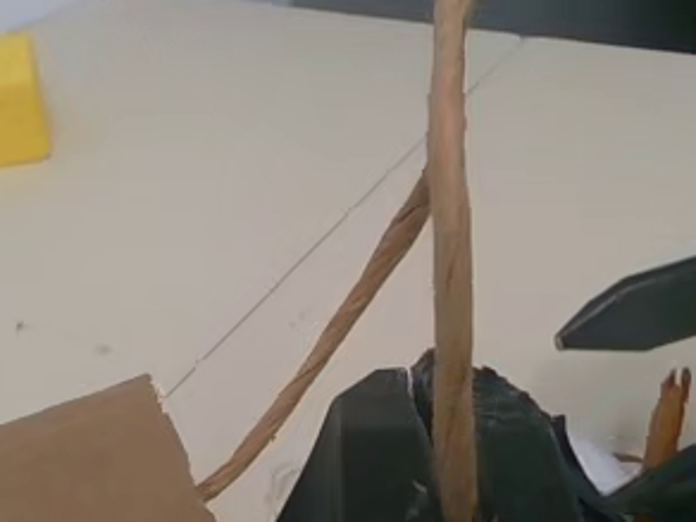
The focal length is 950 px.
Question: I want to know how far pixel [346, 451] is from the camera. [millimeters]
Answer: ~72mm

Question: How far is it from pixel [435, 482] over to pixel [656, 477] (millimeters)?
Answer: ~200mm

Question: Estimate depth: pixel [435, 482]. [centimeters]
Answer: ~6.8cm

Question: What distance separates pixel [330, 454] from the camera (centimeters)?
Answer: ~7.3cm

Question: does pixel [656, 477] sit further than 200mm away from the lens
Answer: yes

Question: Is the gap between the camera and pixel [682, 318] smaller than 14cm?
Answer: no

